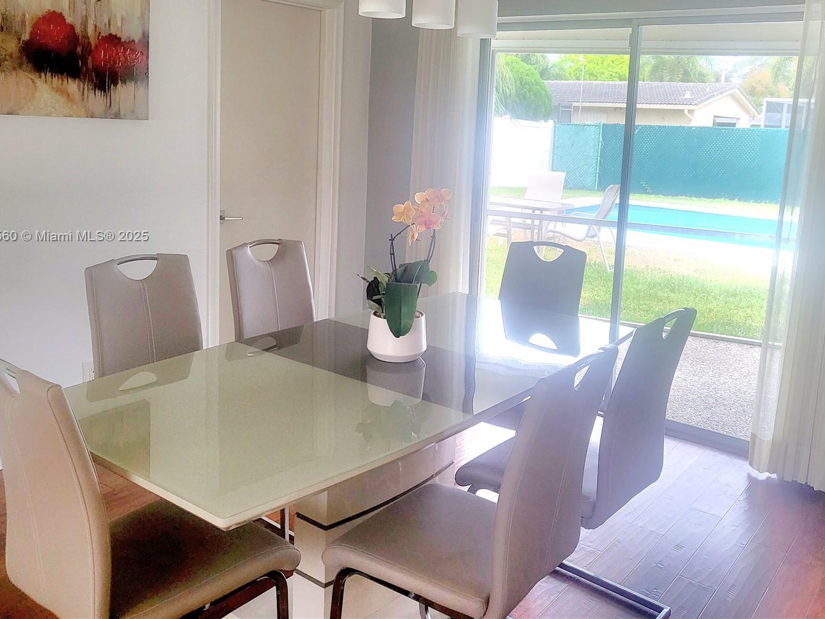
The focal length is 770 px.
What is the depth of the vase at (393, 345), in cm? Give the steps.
Endpoints: (367, 337), (426, 337)
Real span ≈ 17.9 cm
Span in pixels = 426 - 367 = 59 px
Depth = focal length * real span / span in pixels = 770 * 17.9 / 59 = 233.6 cm
